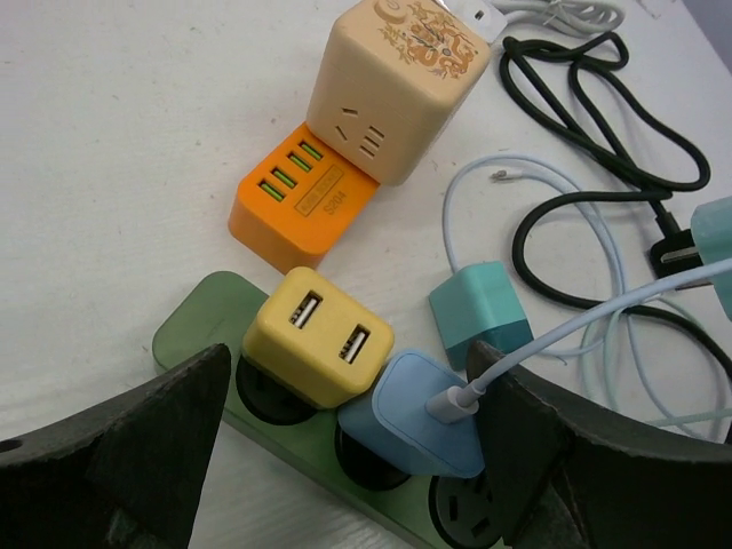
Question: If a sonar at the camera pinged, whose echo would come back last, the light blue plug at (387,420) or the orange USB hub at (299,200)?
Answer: the orange USB hub

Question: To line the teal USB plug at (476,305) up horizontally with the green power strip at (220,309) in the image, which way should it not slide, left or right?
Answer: right

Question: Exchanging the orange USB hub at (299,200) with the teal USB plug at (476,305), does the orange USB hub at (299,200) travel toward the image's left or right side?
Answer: right

